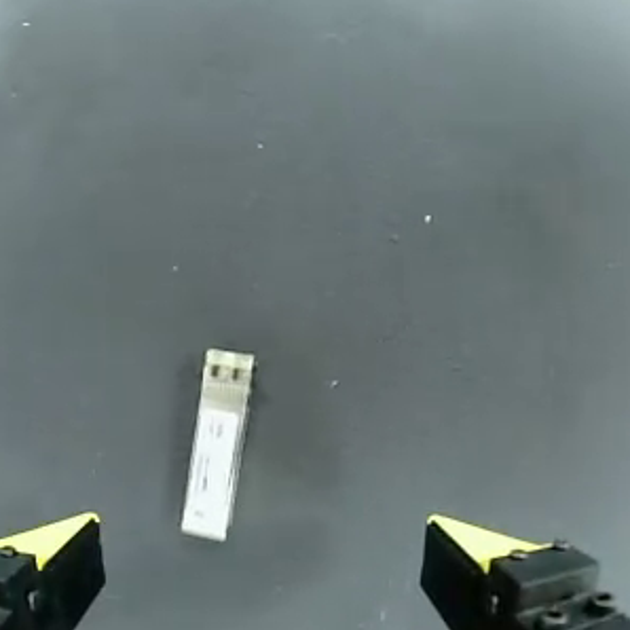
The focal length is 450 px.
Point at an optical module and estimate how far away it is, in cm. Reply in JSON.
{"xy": [218, 447], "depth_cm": 12.6}
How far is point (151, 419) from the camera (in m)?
0.14
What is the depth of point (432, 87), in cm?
13.8
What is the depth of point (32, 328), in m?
0.14
